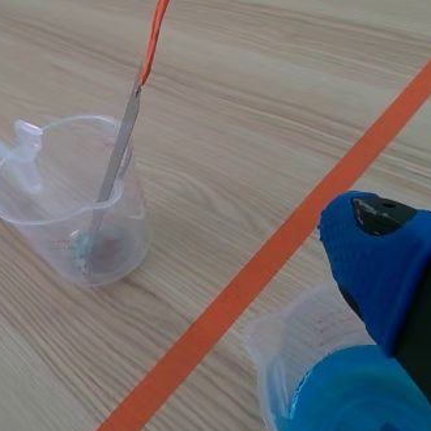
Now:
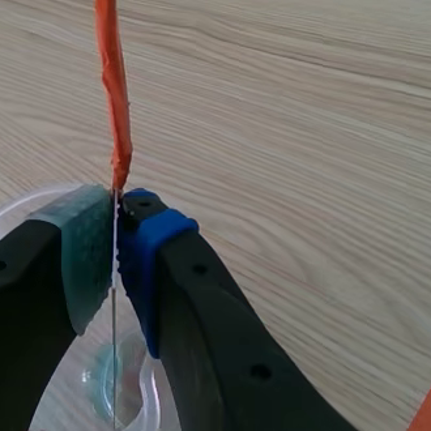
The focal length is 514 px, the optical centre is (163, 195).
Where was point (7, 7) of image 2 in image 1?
[41, 49]
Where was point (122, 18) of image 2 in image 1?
[121, 65]
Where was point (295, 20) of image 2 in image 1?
[226, 78]
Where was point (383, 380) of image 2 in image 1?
[235, 248]
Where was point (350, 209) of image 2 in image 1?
[236, 172]
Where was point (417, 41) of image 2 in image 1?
[289, 96]
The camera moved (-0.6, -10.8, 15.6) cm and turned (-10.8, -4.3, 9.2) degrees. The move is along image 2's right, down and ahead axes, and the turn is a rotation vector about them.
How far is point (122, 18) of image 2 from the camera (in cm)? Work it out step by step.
In image 1: (121, 65)
Lens distortion: small
Corrected for the turn = (121, 65) rotated by (10.8, 4.3, -9.2) degrees = (128, -37)
Shift in y = -37 − 18 = -55 px
Pixels from centre = -37 − 195 = -232 px
Depth = (focal length × move down − pixels from centre × move ahead) ÷ shift = (514 × (-10.8) − (-232) × 15.6) ÷ (-55) = (-5551.2 − (-3619.2)) ÷ (-55) = -1932 ÷ (-55) = 35.1 cm
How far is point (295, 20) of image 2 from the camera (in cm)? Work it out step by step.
In image 1: (226, 78)
Lens distortion: small
Corrected for the turn = (226, 78) rotated by (10.8, 4.3, -9.2) degrees = (242, -44)
Shift in y = -44 − 20 = -64 px
Pixels from centre = -44 − 195 = -239 px
Depth = (focal length × move down − pixels from centre × move ahead) ÷ shift = (514 × (-10.8) − (-239) × 15.6) ÷ (-64) = (-5551.2 − (-3728.4)) ÷ (-64) = -1822.8 ÷ (-64) = 28.5 cm
